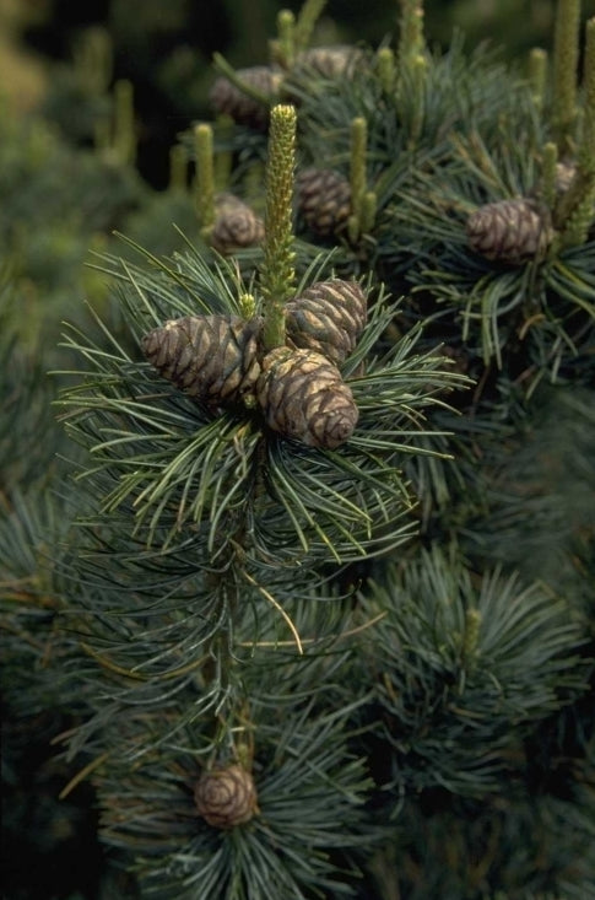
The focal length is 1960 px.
What would the pale green stem at (x=277, y=224) measure tip to tip? In mm, please. No need to be exact. Just the number. Answer: 97
Hey, how wide's the pine cone at (x=206, y=356)? In mm, please. No need to be exact. Just the number. Answer: 35
Kindly provide the distance between the cluster of pine cone at (x=275, y=372) and the pale green stem at (x=277, y=224). In mm, please. No need to be exact. Just the number. Answer: 65
What's the actual width across the pale green stem at (x=277, y=224)? In mm, please. No need to be exact. Just the number. Answer: 10
